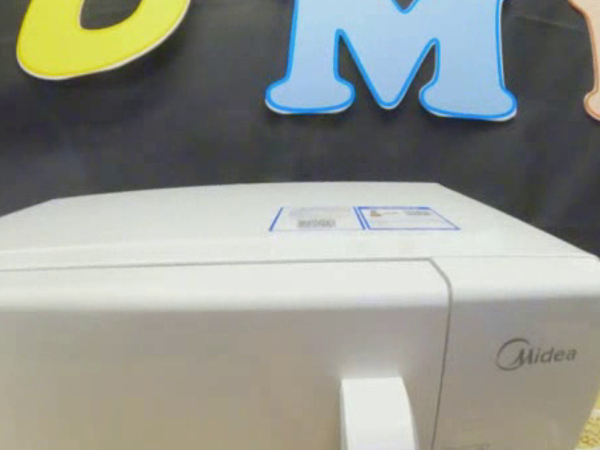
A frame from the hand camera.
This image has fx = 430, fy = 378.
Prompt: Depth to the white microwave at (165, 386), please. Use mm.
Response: 138

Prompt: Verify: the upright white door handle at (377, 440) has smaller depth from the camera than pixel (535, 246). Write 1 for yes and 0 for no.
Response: 1

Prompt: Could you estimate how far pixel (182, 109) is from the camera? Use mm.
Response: 544

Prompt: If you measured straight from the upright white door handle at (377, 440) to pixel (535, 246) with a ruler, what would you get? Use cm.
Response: 11

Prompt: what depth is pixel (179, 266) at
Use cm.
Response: 15

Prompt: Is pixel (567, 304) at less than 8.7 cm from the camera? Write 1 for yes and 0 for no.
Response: 0

